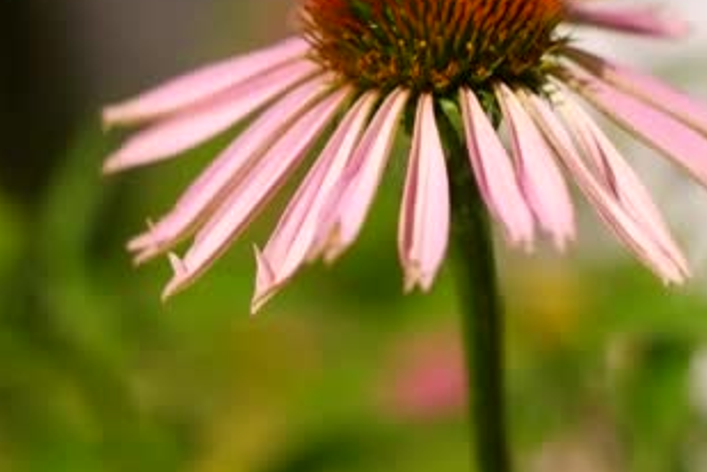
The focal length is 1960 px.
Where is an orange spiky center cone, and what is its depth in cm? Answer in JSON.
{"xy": [433, 5], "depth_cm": 25.2}
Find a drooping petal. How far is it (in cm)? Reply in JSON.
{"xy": [310, 205], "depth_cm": 22.9}
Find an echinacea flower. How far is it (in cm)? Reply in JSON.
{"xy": [435, 83], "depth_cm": 24.7}
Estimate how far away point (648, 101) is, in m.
0.251
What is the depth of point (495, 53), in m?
0.251
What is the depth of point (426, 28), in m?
0.247
